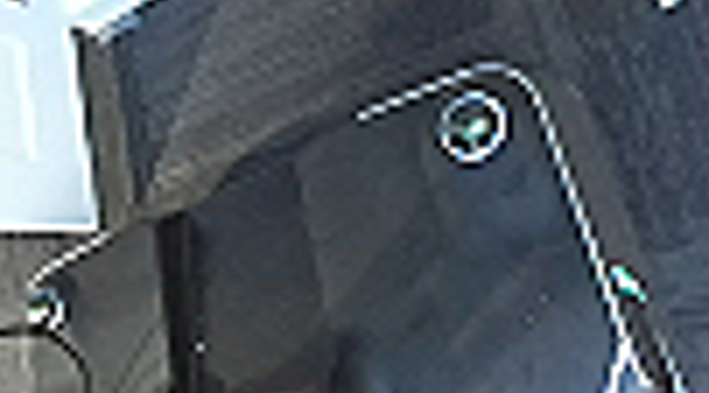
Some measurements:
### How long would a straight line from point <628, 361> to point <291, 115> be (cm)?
61.0 cm

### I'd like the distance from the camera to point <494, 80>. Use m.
0.499 m

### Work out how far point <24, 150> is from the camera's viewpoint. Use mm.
883 mm

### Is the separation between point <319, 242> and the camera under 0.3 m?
No

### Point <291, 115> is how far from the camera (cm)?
90.7 cm

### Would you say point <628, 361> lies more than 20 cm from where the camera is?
Yes

